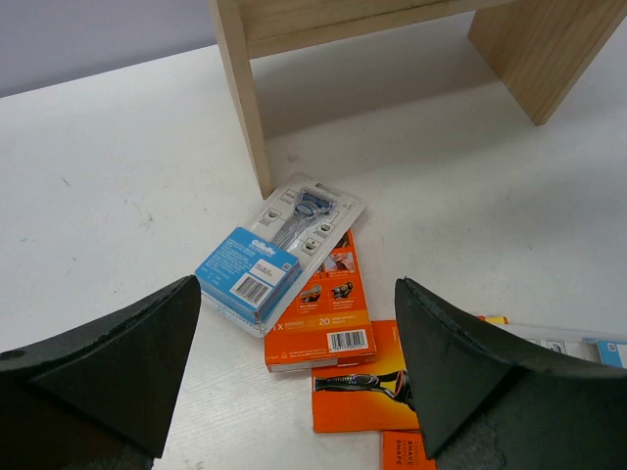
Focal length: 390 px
Operator: Is the tool center point of the end effector to the left of the orange box near (323, 330)? Answer yes or no.
Robot: Yes
Operator: gripper needs to line up with the orange pack near (366, 397) — move left or right?
Robot: Right
Operator: Would the fingertips stop short of being level with the orange pack near (366, 397) if the gripper moved 7cm the way it points? Answer yes or no.
Robot: No
Operator: Would the fingertips overshoot the orange box near (323, 330) if the gripper advanced 10cm? Answer yes or no.
Robot: Yes
